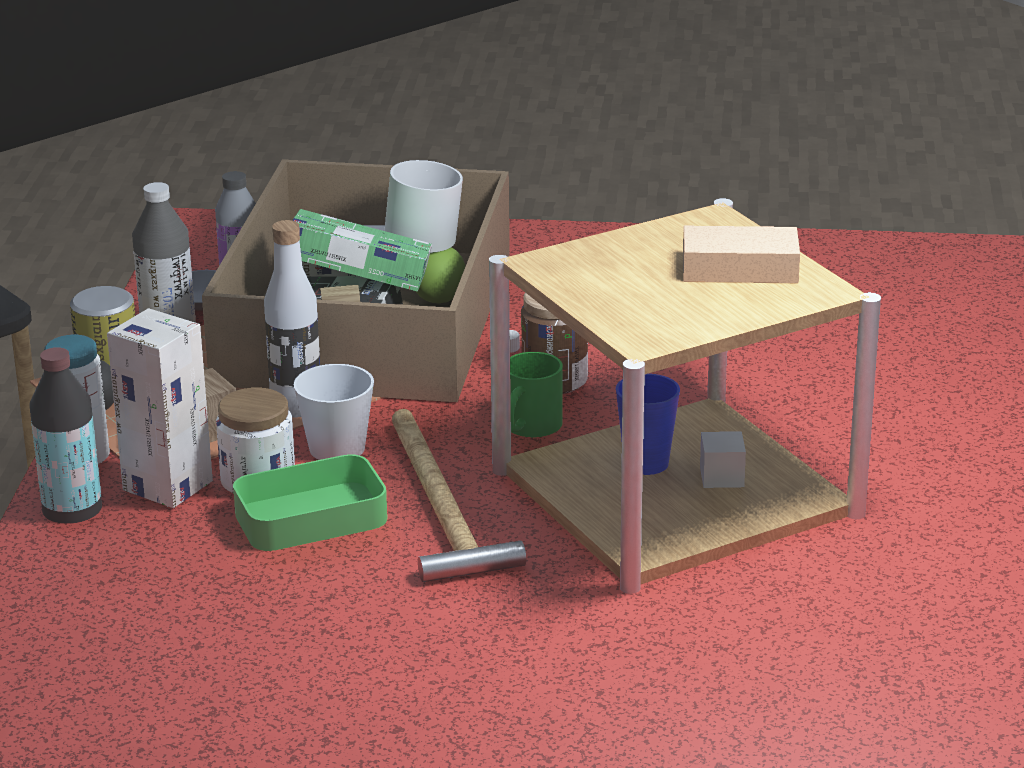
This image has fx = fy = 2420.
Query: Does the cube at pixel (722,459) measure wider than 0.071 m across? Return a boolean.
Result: False
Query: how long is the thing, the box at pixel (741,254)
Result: 0.12 m.
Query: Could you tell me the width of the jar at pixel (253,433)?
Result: 0.08 m.
